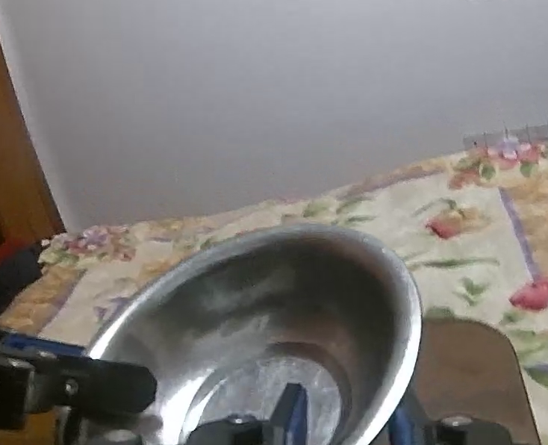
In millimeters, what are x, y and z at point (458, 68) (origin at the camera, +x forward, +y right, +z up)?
(1820, 636, 556)

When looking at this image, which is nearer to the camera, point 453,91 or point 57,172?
point 453,91

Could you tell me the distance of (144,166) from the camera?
2209mm

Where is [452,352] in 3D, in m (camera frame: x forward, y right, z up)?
(0.269, 0.091, -0.067)

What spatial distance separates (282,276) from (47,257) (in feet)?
4.399

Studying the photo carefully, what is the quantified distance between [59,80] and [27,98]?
190 millimetres

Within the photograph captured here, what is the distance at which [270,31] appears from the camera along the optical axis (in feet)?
6.238

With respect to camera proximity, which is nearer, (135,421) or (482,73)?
(135,421)

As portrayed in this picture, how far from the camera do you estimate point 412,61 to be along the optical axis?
1848 mm

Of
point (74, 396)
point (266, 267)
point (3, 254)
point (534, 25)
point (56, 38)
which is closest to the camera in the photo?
point (74, 396)

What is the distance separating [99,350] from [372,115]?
73.38 inches

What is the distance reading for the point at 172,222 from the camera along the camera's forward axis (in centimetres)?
148.7

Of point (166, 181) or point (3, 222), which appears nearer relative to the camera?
point (3, 222)

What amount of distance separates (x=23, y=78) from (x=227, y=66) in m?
0.931

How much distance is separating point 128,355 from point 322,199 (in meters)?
1.147

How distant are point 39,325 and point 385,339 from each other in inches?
42.65

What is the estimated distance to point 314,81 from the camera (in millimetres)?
1945

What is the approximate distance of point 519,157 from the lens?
1155 mm

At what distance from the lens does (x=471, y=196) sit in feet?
3.523

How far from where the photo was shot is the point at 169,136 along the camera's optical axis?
2133 mm

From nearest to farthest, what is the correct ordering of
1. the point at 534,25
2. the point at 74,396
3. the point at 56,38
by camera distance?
1. the point at 74,396
2. the point at 534,25
3. the point at 56,38

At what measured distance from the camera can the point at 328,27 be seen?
1.859m

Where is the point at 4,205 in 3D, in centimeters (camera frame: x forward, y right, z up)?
(200.8, -107.8, 8.4)
